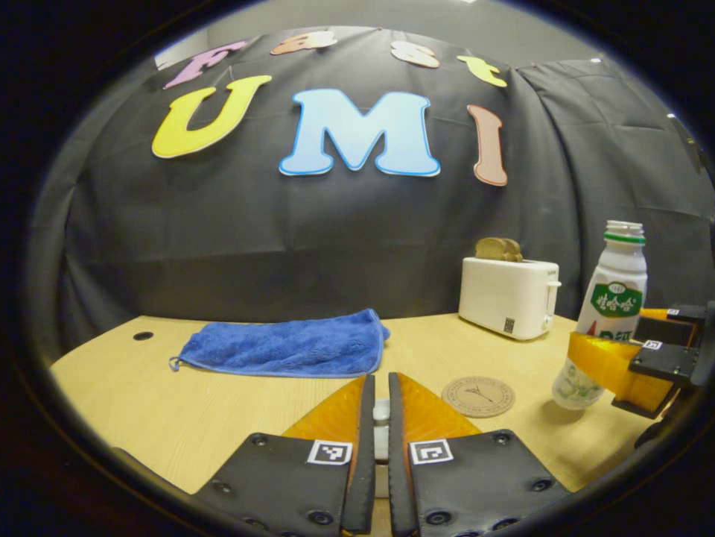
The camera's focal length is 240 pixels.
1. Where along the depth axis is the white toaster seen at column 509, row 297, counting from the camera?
From the lens, the white toaster seen at column 509, row 297 is about 16.4 inches away.
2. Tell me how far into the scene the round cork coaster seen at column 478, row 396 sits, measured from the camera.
From the lens, the round cork coaster seen at column 478, row 396 is about 9.2 inches away.
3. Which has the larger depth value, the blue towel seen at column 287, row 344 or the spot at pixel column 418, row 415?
Of the blue towel seen at column 287, row 344 and the spot at pixel column 418, row 415, the one with the larger depth is the blue towel seen at column 287, row 344.
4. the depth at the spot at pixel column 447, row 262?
Looking through the camera, the spot at pixel column 447, row 262 is about 23.6 inches away.
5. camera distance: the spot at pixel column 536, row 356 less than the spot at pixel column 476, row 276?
Yes
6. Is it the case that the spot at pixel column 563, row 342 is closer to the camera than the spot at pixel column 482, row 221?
Yes
